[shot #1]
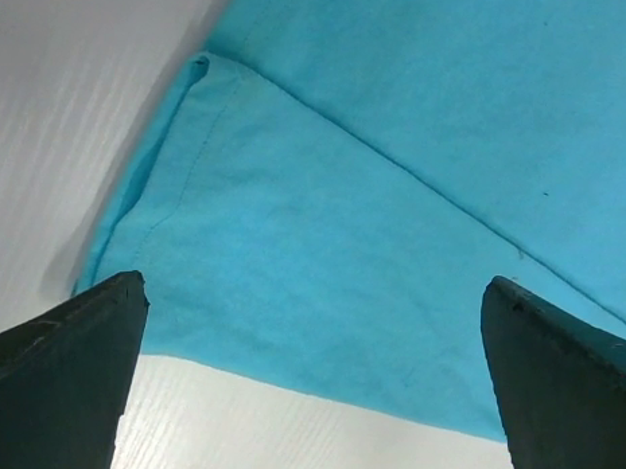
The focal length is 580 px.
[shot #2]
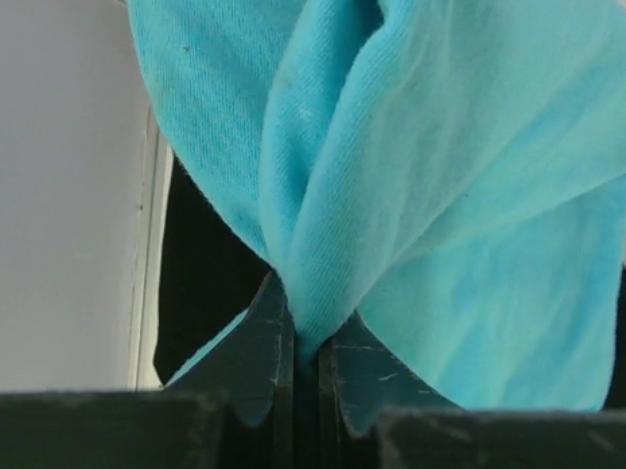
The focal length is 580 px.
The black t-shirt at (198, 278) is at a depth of 37 centimetres.
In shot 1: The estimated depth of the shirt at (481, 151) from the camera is 25 centimetres.
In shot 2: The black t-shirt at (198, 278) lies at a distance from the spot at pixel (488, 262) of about 21 centimetres.
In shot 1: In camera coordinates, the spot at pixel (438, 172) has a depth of 25 centimetres.
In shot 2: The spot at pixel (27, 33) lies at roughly 38 centimetres from the camera.
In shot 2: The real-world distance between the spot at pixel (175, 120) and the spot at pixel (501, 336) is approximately 15 centimetres.
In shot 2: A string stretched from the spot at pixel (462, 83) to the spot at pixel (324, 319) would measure 6 centimetres.
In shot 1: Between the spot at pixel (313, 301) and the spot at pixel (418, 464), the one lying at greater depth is the spot at pixel (418, 464).
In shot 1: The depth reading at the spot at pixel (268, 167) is 22 centimetres.
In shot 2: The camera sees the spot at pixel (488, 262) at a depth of 20 centimetres.
